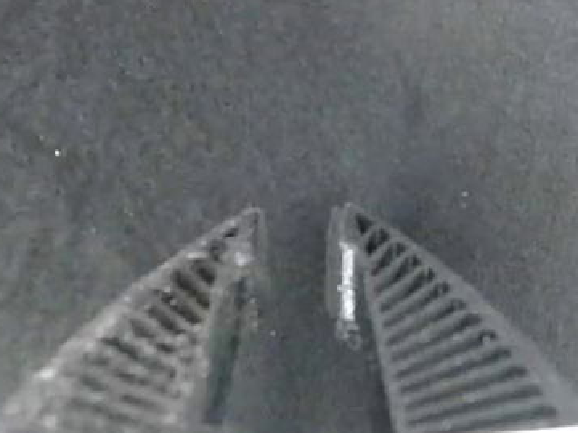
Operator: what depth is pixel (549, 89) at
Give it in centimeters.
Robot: 20.5cm
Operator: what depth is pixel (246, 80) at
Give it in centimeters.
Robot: 17.5cm
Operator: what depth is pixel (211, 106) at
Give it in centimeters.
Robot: 17.2cm
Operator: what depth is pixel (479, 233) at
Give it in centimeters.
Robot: 19.3cm
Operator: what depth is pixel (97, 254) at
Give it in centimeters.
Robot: 16.1cm
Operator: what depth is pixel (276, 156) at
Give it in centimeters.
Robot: 17.6cm
